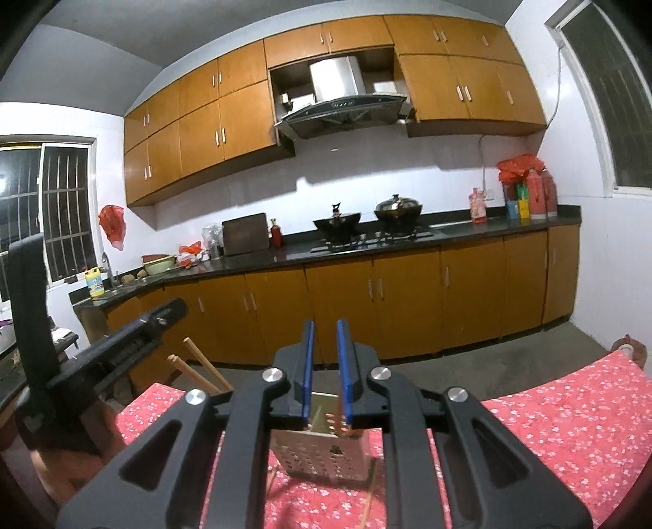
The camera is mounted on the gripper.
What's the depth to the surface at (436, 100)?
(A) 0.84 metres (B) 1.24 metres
(B) 1.24 metres

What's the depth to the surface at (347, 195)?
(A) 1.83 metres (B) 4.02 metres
(A) 1.83 metres

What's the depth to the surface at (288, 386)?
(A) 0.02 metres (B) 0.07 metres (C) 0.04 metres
(B) 0.07 metres

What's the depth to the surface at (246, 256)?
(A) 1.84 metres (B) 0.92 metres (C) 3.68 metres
(A) 1.84 metres

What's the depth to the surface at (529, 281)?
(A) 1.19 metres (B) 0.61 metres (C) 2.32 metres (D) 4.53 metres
(A) 1.19 metres

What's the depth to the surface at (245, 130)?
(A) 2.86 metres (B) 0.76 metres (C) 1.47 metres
(C) 1.47 metres

